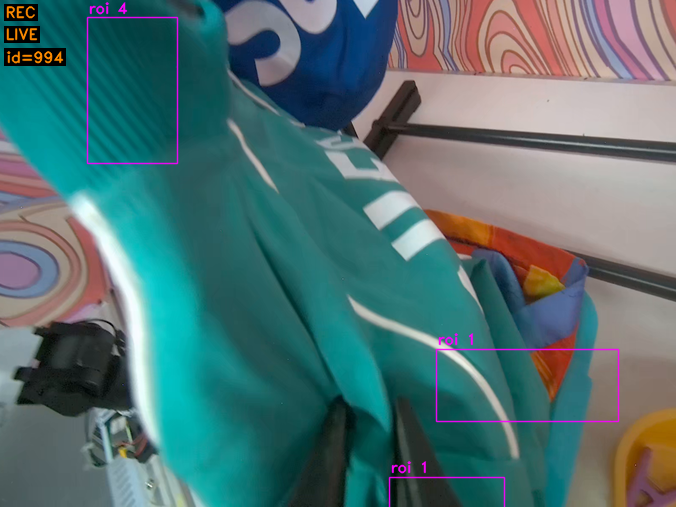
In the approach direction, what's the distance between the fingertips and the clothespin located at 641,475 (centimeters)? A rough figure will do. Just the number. 6
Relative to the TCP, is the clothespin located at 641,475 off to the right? yes
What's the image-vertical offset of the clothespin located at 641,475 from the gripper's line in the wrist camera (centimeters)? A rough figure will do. down by 15
